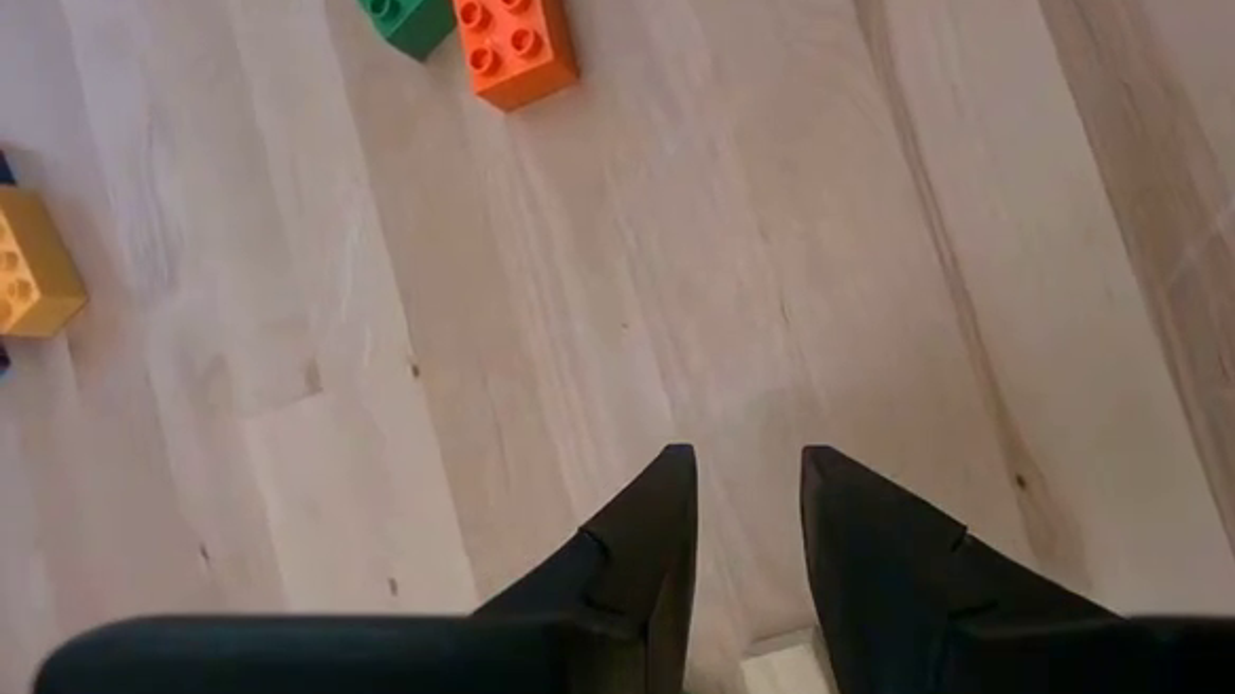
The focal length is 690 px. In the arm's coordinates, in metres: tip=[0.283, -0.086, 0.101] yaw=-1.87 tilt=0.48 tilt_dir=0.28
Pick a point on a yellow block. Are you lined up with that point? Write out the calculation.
Yellow block: at (45, 297)
Where the gripper would land: (811, 444)
Gap right in the image ≈ -0.333 m
Gap up in the image ≈ 0.059 m
Image right, in the arm's axes = (cos(yaw), sin(yaw)) = (cos(-1.87), sin(-1.87)) = (-0.295, -0.956)
Image up, in the arm's axes = (-sin(yaw), cos(yaw)) = (0.956, -0.295)
Move = gap right × image right + gap up × image up = -0.333 × (-0.295, -0.956) + 0.059 × (0.956, -0.295) = (0.155, 0.301) m
Goal = tip + move = (0.283, -0.086) + (0.155, 0.301) = (0.438, 0.215) m
Length of the move = √(0.155² + 0.301²) = 0.339 m
Lined up (within 0.02 m)? 0.339 ≥ 0.02, so no
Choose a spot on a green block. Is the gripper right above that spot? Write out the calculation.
Green block: at (411, 24)
Where the gripper would land: (811, 444)
Gap right in the image ≈ -0.136 m
Gap up in the image ≈ 0.146 m
Image right, in the arm's axes = (cos(yaw), sin(yaw)) = (cos(-1.87), sin(-1.87)) = (-0.295, -0.956)
Image up, in the arm's axes = (-sin(yaw), cos(yaw)) = (0.956, -0.295)
Move = gap right × image right + gap up × image up = -0.136 × (-0.295, -0.956) + 0.146 × (0.956, -0.295) = (0.180, 0.087) m
Goal = tip + move = (0.283, -0.086) + (0.180, 0.087) = (0.463, 0.001) m
Length of the move = √(0.180² + 0.087²) = 0.200 m
Lined up (within 0.02 m)? 0.200 ≥ 0.02, so no
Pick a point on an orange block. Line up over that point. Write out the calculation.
Orange block: at (538, 75)
Where the gripper would land: (811, 444)
Gap right in the image ≈ -0.087 m
Gap up in the image ≈ 0.122 m
Image right, in the arm's axes = (cos(yaw), sin(yaw)) = (cos(-1.87), sin(-1.87)) = (-0.295, -0.956)
Image up, in the arm's axes = (-sin(yaw), cos(yaw)) = (0.956, -0.295)
Move = gap right × image right + gap up × image up = -0.087 × (-0.295, -0.956) + 0.122 × (0.956, -0.295) = (0.142, 0.047) m
Goal = tip + move = (0.283, -0.086) + (0.142, 0.047) = (0.425, -0.039) m
Length of the move = √(0.142² + 0.047²) = 0.150 m
Lined up before moving (within 0.02 m)? 0.150 ≥ 0.02, so no
